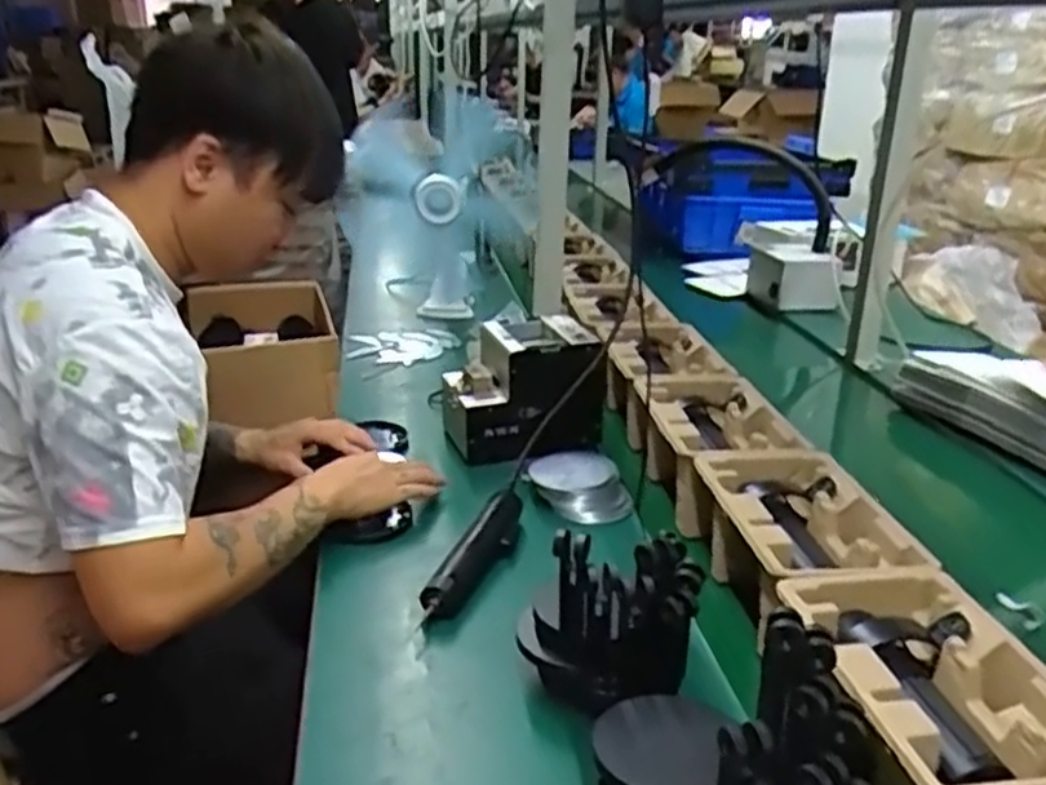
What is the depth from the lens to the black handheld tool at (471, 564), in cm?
91.7
